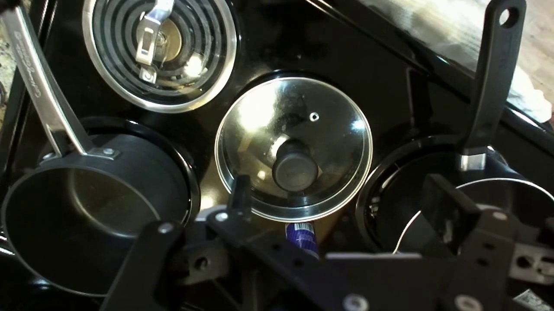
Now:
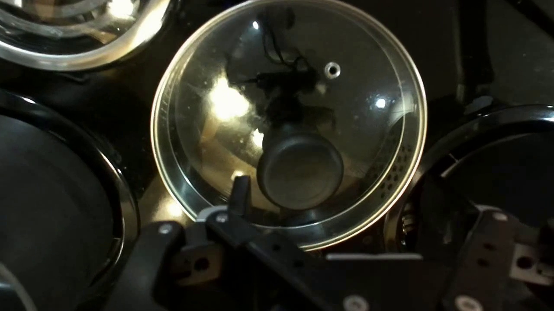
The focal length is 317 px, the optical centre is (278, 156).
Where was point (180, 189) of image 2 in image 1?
[227, 181]
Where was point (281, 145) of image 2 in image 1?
[283, 157]
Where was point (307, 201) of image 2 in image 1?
[298, 187]
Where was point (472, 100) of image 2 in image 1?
[408, 131]
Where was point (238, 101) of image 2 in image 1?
[263, 132]
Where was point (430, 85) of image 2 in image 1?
[380, 121]
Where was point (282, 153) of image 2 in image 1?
[284, 162]
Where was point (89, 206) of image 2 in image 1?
[178, 188]
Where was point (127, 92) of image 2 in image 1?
[200, 124]
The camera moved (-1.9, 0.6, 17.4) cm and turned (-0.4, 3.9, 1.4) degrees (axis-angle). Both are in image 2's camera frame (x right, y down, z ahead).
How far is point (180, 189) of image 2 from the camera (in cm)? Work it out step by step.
Same point in image 1: (227, 181)
Lens distortion: small
Without the rotation = (227, 181) rotated by (0.4, -3.9, -1.4) degrees = (205, 181)
Parallax in x = 205 - 180 = 25 px
Pixels from centre = 205 - 278 = -73 px
Depth = (focal length · move right - pixels from centre · move ahead) / parallax = (317 · (-1.9) - (-73) · 17.4) / 25 = (-602.3 - (-1270.2)) / 25 = 667.9 / 25 = 26.7 cm
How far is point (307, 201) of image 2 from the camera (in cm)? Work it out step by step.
Same point in image 1: (298, 187)
Lens distortion: small
Without the rotation = (298, 187) rotated by (0.4, -3.9, -1.4) degrees = (277, 184)
Parallax in x = 277 - 307 = -30 px
Pixels from centre = 277 - 278 = -1 px
Depth = (focal length · move right - pixels from centre · move ahead) / parallax = (317 · (-1.9) - (-1) · 17.4) / (-30) = (-602.3 - (-17.4)) / (-30) = -584.9 / (-30) = 19.5 cm
